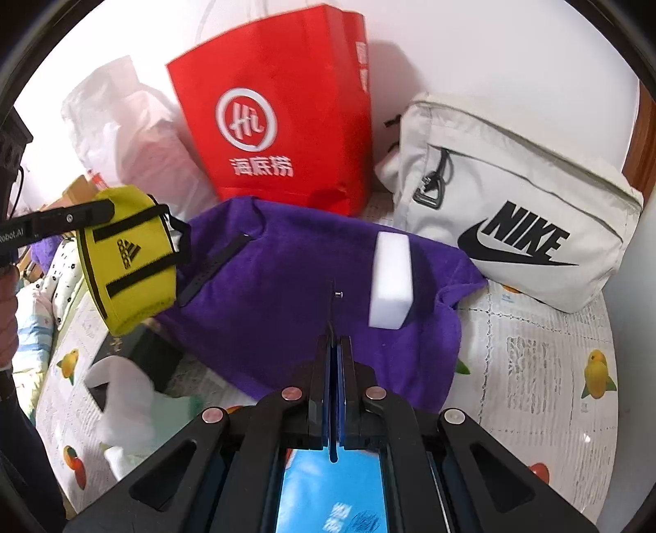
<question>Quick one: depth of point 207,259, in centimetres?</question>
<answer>31.3 cm</answer>
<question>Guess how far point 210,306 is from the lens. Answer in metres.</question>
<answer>0.270 m</answer>
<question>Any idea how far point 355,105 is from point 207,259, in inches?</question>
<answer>10.6 in</answer>
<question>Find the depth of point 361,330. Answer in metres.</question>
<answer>0.236 m</answer>
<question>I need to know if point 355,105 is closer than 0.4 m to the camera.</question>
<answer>yes</answer>
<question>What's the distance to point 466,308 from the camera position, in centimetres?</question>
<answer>23.9 cm</answer>
